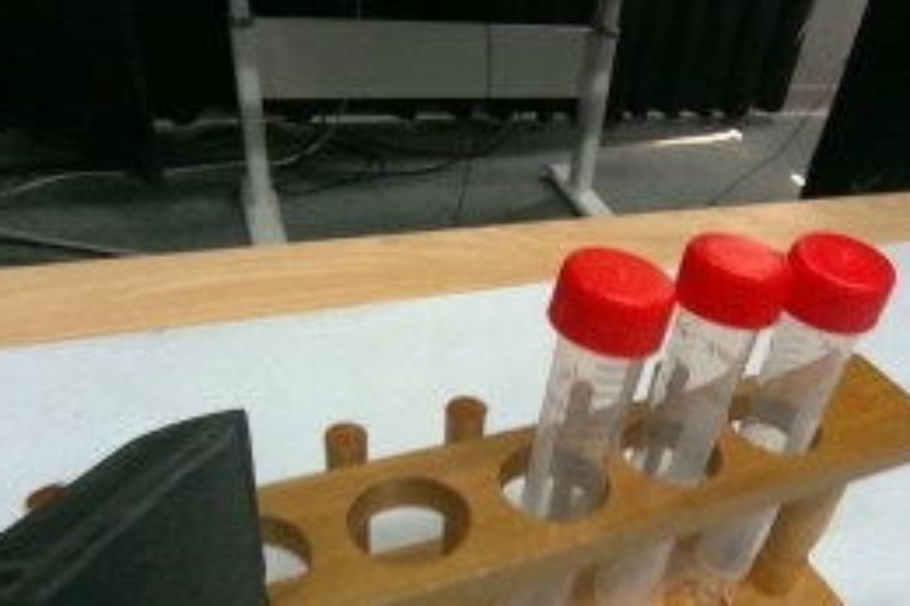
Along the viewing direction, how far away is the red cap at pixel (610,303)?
~0.125 meters

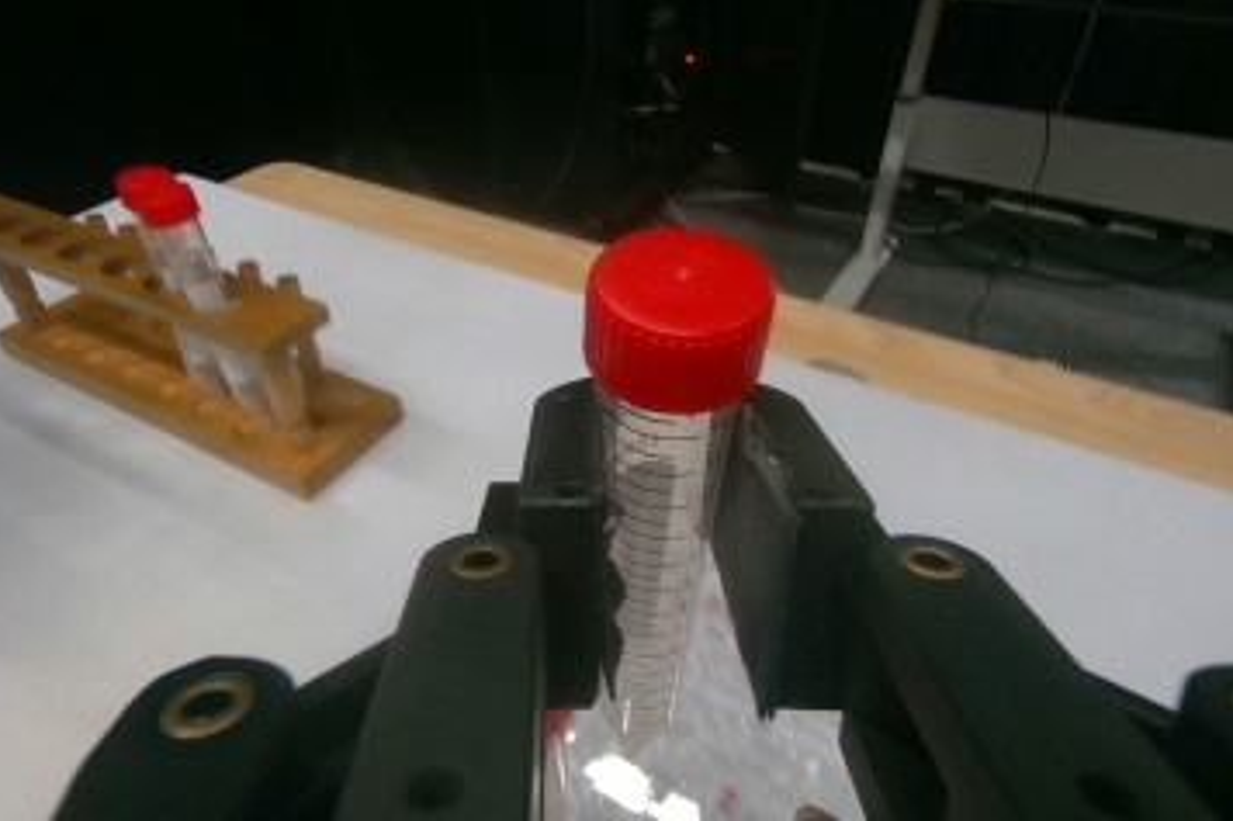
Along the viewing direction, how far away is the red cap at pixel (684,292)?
~0.069 meters

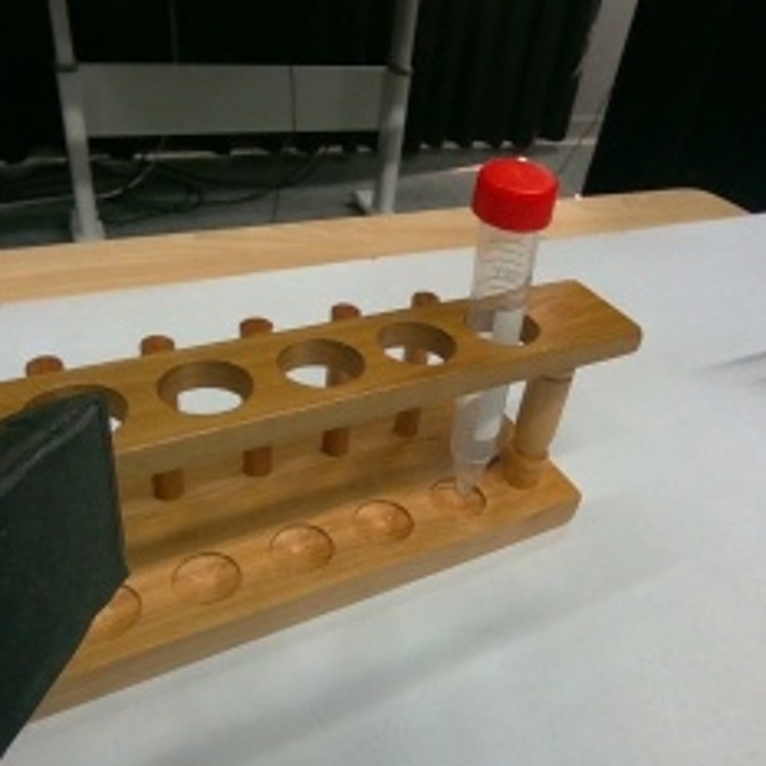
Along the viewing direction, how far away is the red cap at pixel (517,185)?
~0.179 meters

